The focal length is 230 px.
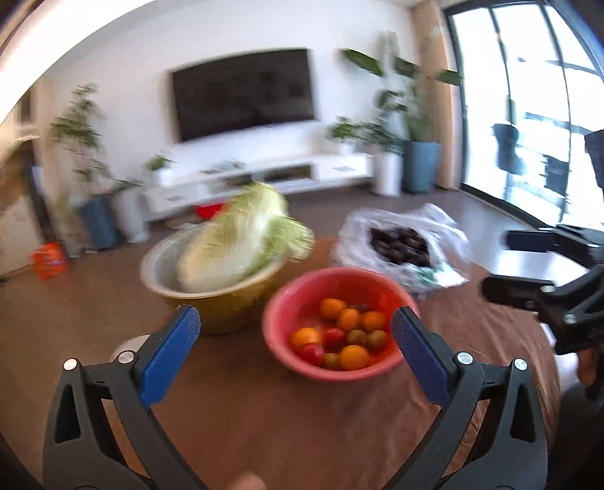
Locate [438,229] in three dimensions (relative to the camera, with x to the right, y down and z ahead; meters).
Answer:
(0.265, -0.022, 0.372)

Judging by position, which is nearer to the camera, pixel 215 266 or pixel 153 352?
pixel 153 352

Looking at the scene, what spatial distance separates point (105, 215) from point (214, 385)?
230.2 cm

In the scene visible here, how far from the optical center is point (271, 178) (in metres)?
2.13

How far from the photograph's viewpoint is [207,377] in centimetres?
26.0

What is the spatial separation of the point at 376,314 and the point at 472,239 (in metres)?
1.55

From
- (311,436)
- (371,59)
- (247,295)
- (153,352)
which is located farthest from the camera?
(371,59)

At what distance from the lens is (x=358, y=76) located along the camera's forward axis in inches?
72.19

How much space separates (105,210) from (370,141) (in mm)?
2649

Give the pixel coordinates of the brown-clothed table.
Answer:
(264, 422)

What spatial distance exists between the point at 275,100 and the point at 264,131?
32.5 centimetres

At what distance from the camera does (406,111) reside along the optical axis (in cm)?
181.4

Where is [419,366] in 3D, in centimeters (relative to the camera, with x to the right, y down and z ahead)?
(5.2, 5.2, 7.7)

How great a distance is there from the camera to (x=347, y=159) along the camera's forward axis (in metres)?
1.94

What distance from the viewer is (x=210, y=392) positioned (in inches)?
9.38

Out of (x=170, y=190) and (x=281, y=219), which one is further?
(x=170, y=190)

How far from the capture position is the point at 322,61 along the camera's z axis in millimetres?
1729

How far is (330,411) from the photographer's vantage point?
210 mm
